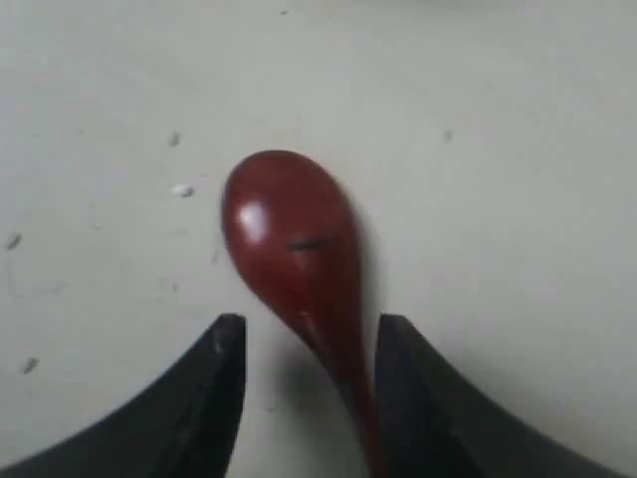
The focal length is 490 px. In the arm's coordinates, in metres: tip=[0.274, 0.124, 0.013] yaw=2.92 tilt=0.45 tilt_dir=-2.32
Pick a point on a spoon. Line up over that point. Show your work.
Spoon: pixel (291, 233)
Where the gripper would land: (296, 331)
Offset right in the image ~ -0.003 m
Offset up in the image ~ 0.028 m
Image right, in the arm's axes = (cos(yaw), sin(yaw)) = (cos(2.92), sin(2.92)) = (-0.976, 0.220)
Image up, in the arm's axes = (-sin(yaw), cos(yaw)) = (-0.220, -0.976)
Move = offset right * image right + offset up * image up = -0.003 * (-0.976, 0.220) + 0.028 * (-0.220, -0.976) = (-0.003, -0.028) m
Goal = tip + move = (0.274, 0.124) + (-0.003, -0.028) = (0.271, 0.096) m
Distance to move = sqrt((-0.003)**2 + (-0.028)**2) = 0.028 m
Lined up already (within 0.02 m)? 0.028 >= 0.02, so no
